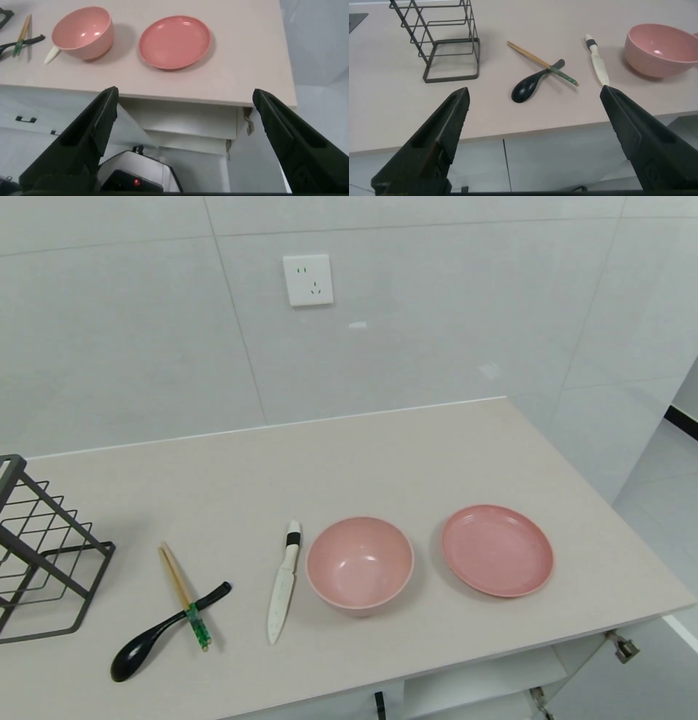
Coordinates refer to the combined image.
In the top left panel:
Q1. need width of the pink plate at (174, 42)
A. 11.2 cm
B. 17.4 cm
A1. B. 17.4 cm

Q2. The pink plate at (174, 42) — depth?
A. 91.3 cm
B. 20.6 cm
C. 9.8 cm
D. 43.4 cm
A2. D. 43.4 cm

